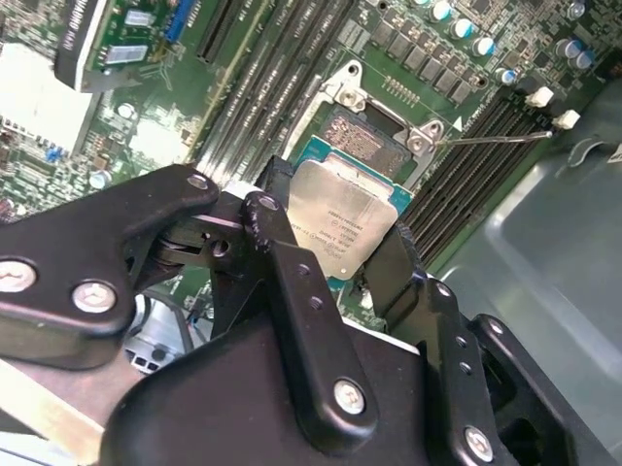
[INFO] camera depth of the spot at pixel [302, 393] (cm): 6.3
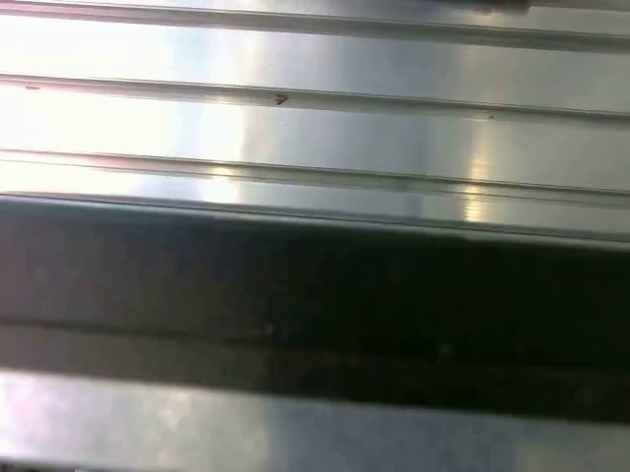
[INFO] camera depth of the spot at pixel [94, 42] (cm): 21.2
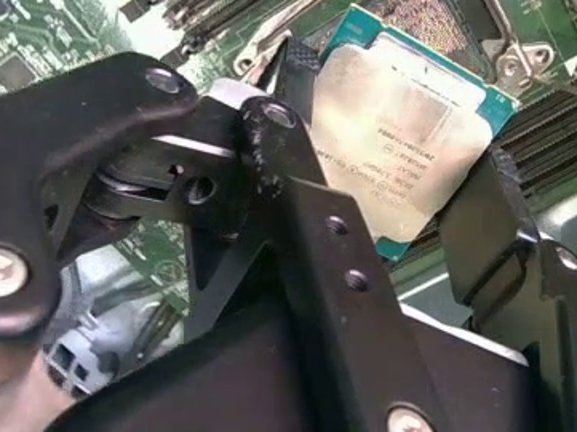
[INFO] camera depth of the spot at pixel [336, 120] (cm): 14.2
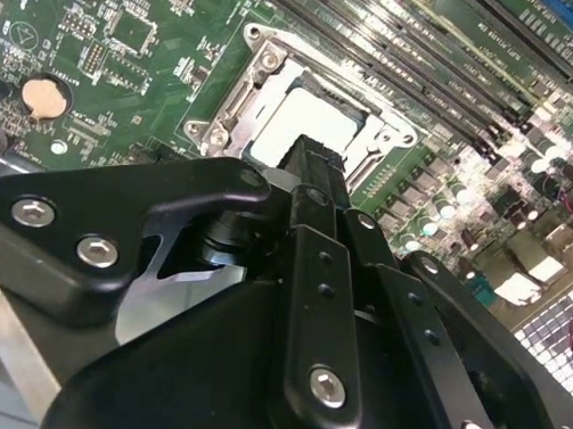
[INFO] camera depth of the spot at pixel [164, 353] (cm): 6.7
